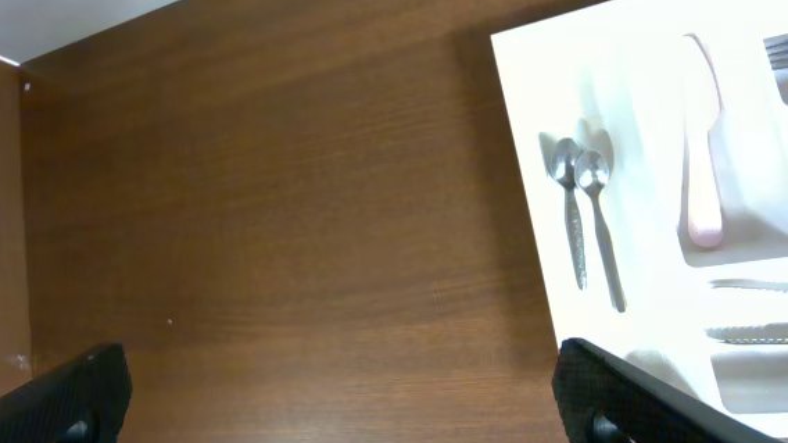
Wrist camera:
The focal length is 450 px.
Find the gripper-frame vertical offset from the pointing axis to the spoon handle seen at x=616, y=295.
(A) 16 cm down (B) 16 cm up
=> A
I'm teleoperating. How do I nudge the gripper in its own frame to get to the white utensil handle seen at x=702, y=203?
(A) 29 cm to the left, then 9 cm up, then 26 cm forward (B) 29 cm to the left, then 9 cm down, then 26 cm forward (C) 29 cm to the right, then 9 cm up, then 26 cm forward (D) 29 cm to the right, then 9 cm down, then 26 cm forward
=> D
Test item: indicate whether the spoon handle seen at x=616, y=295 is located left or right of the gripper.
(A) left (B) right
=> B
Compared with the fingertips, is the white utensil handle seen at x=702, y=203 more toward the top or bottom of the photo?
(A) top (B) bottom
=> A
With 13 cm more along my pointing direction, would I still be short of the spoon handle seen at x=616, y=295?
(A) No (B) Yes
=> B
